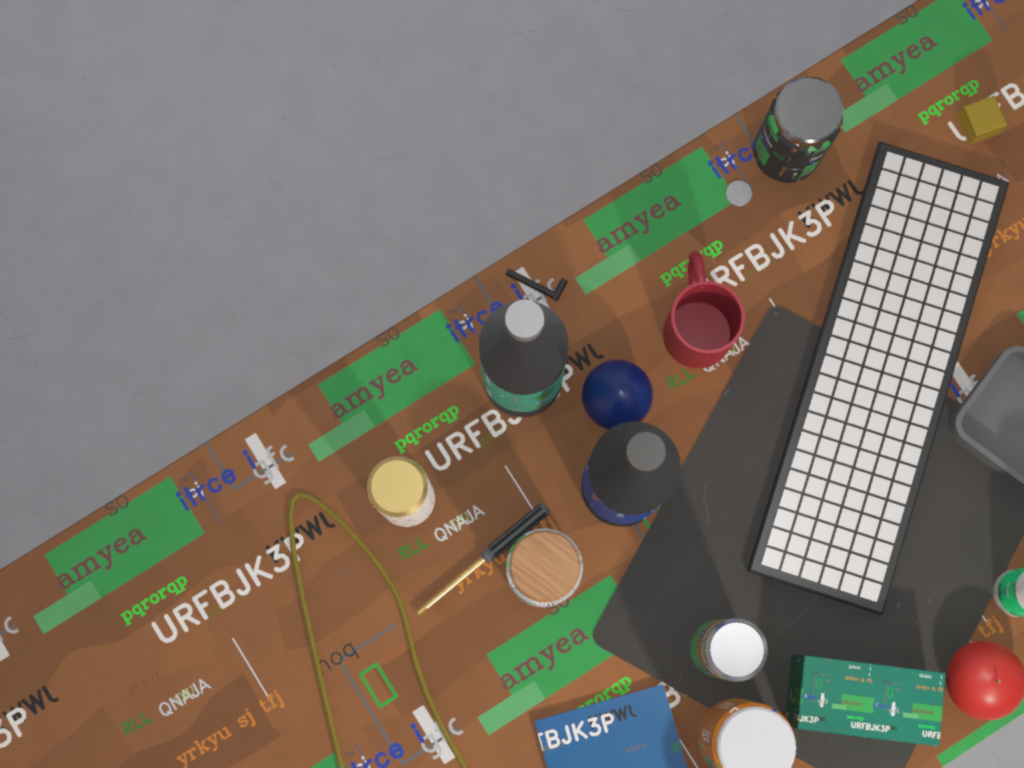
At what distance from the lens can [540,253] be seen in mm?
1613

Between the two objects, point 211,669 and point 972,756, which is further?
point 972,756

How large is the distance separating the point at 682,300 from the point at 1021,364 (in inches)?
13.08

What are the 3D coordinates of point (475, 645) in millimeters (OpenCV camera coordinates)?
(-34, 243, 1558)

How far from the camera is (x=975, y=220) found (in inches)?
62.95

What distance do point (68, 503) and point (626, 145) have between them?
0.879 m

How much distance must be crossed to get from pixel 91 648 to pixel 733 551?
60.5cm

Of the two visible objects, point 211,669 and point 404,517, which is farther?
point 211,669

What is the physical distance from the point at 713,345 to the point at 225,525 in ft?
1.614

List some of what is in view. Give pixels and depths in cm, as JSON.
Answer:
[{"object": "mug", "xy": [702, 319], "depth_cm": 160.0}, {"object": "hex key", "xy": [538, 286], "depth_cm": 160.2}]

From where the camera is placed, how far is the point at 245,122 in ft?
7.436

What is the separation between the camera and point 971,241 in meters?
1.596

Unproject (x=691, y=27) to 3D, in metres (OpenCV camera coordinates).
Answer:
(0.245, -0.487, 2.286)

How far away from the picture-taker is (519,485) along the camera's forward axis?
158.0 cm

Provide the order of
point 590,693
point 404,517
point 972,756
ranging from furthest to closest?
point 972,756 > point 590,693 > point 404,517

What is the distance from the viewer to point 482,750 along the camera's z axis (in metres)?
1.543

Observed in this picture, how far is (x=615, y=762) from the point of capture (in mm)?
1533

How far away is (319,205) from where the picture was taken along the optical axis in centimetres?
224.9
